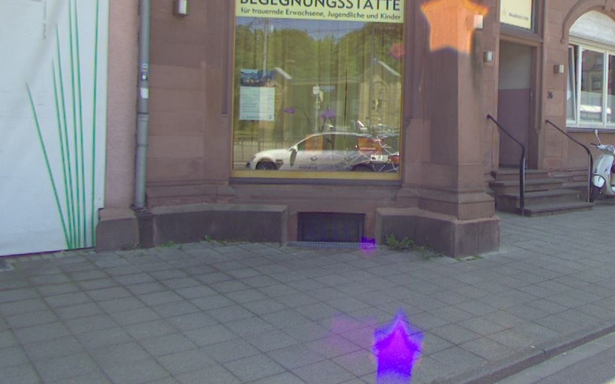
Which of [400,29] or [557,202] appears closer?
[400,29]

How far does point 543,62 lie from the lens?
10.8 m

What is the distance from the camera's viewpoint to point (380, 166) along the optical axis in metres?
7.42

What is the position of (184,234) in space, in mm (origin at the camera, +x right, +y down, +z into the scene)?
(-1333, 438, 6886)

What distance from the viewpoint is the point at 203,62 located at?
278 inches

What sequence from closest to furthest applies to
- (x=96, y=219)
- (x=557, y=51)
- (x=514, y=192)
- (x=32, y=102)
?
(x=32, y=102) < (x=96, y=219) < (x=514, y=192) < (x=557, y=51)

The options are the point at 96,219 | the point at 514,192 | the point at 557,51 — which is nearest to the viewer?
the point at 96,219

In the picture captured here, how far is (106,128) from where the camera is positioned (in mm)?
6511

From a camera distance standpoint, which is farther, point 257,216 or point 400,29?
point 400,29

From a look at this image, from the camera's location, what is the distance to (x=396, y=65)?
7638 mm

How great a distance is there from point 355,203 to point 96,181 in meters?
2.80

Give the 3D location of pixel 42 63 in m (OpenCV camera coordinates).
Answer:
(-2.56, -1.22, 6.13)

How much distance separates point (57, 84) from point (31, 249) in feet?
5.14

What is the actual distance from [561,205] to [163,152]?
646 centimetres

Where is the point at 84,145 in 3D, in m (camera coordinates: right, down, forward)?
(-2.25, -0.47, 6.42)

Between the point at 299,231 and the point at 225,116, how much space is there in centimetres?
156

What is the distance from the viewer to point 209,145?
7178 millimetres

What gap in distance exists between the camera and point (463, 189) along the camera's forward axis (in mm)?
6688

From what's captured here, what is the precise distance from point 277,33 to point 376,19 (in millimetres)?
1365

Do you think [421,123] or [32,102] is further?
[421,123]

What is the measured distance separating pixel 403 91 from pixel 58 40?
149 inches

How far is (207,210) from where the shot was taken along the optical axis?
7.01 meters

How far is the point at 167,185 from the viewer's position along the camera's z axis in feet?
22.8
